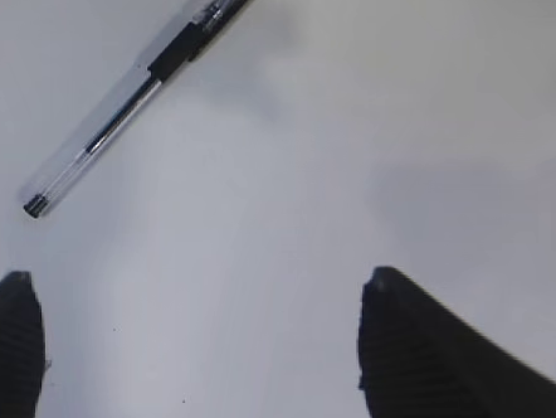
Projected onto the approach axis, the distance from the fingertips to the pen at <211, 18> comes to 180 millimetres.
